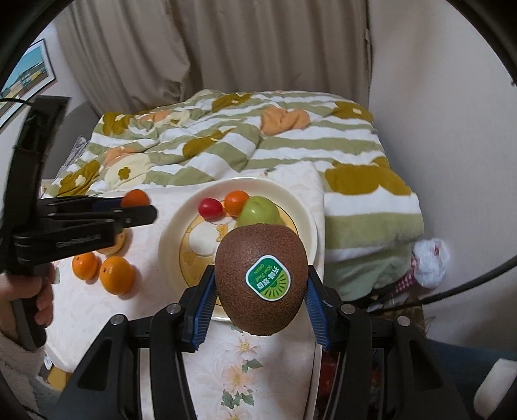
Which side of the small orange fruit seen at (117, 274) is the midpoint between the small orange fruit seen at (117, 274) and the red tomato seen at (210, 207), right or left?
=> right
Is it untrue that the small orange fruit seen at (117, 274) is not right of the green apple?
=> no
